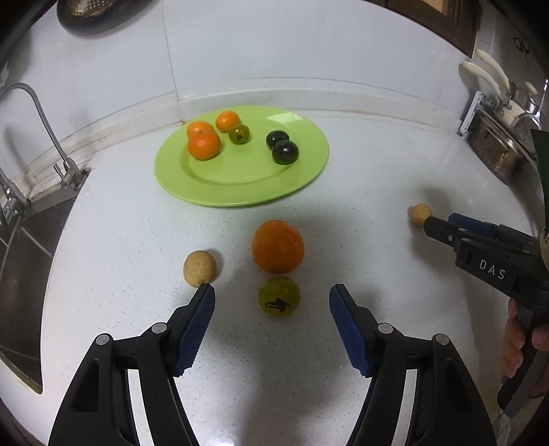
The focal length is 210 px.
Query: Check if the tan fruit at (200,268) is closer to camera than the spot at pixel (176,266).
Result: yes
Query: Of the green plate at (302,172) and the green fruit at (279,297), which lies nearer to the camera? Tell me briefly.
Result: The green fruit.
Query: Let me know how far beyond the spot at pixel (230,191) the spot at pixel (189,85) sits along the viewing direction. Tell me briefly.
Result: About 7.3 centimeters further away.
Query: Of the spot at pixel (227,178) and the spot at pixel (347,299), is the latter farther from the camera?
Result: no
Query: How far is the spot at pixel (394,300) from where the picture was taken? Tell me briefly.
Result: Roughly 15.1 centimeters.
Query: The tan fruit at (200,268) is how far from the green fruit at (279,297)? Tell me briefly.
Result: Estimated: 6.0 centimeters.
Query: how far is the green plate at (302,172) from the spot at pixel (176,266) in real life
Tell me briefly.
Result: Roughly 15.4 centimeters in a straight line.
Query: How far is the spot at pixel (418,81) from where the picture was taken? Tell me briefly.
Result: Roughly 28.5 centimeters from the viewpoint.
